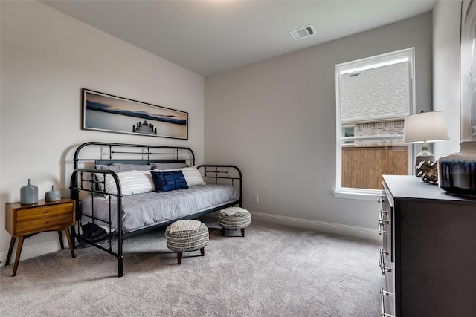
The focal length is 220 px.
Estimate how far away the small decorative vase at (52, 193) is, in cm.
222.7
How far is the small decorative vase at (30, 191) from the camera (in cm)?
206.6
